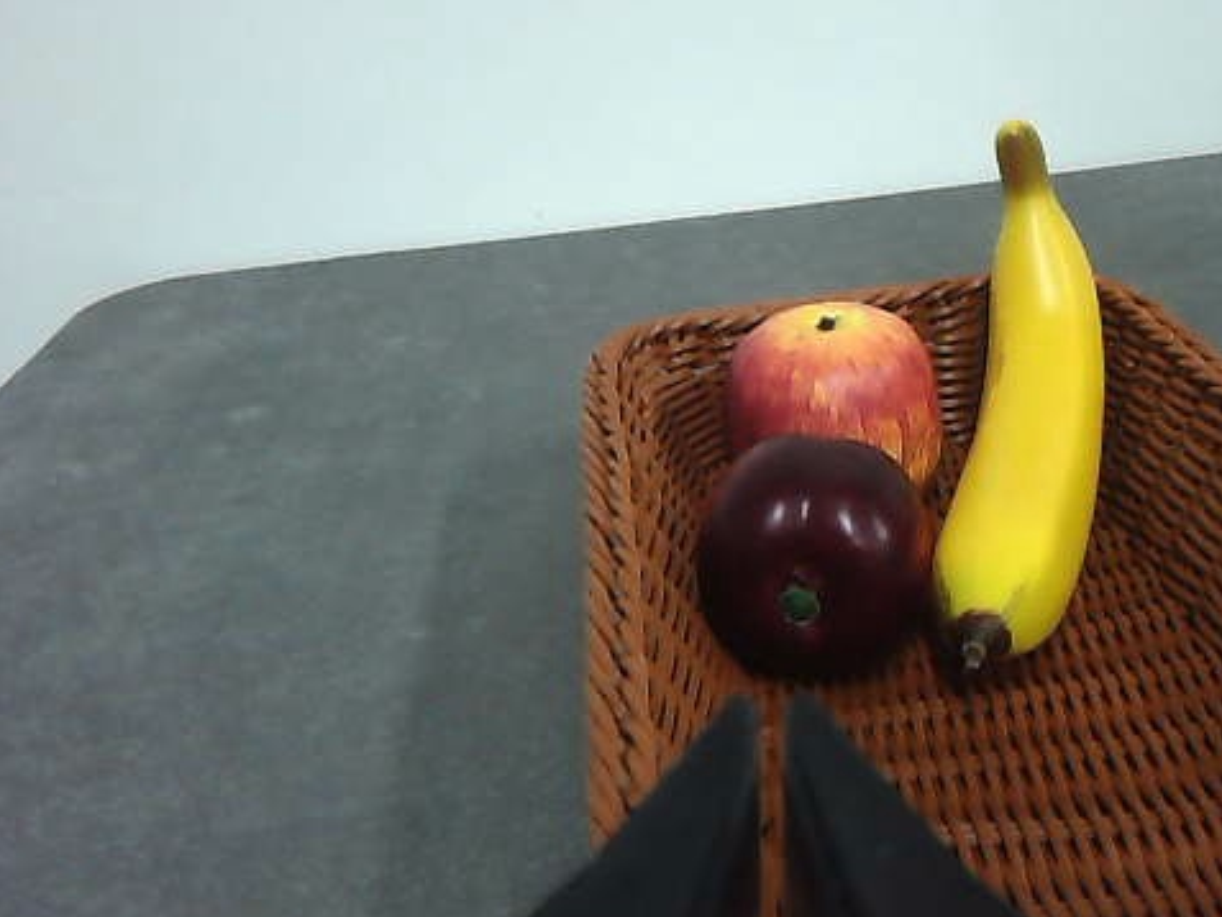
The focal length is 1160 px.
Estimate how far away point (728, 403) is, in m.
0.37
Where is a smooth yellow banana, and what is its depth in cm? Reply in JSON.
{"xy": [1013, 539], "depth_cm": 30.2}
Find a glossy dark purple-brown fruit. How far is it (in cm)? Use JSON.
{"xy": [818, 536], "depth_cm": 29.4}
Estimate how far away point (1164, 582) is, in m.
0.34
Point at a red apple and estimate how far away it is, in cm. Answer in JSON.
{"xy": [836, 370], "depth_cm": 35.0}
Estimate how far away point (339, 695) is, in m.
0.34
